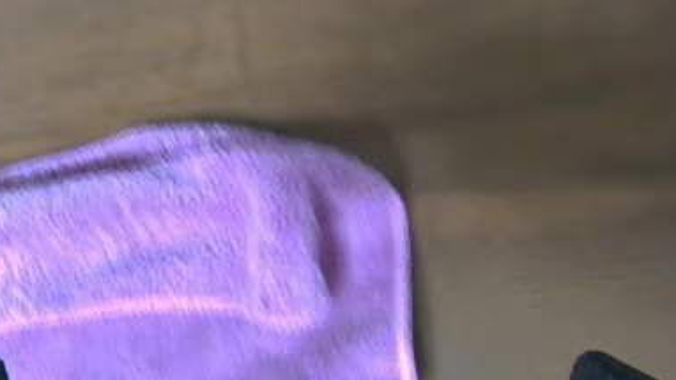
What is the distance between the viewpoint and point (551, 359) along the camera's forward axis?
200mm

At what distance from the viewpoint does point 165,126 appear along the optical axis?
0.778 ft

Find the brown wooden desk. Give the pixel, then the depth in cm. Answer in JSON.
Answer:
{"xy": [570, 138], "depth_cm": 21.2}

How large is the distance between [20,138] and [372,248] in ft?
0.550

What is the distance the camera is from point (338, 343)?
0.208 meters

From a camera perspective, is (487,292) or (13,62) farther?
(13,62)

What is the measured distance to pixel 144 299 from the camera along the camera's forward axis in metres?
0.216

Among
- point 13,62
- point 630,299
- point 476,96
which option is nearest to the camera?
point 630,299

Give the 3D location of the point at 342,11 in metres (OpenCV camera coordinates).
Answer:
(0.001, -0.073, 0.235)

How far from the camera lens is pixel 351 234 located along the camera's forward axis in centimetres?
21.3

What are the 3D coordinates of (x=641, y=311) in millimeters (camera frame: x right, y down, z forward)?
(99, 40, 199)

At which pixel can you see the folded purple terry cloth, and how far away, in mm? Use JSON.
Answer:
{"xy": [75, 297], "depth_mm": 219}

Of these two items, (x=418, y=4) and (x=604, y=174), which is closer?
(x=604, y=174)

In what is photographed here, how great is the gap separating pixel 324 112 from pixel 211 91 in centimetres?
5.0

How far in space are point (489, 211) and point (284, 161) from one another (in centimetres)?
7.6

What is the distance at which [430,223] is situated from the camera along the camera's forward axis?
0.702ft

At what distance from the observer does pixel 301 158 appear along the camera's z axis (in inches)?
8.36

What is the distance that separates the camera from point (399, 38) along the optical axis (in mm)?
229

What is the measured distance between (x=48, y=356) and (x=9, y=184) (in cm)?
7.9
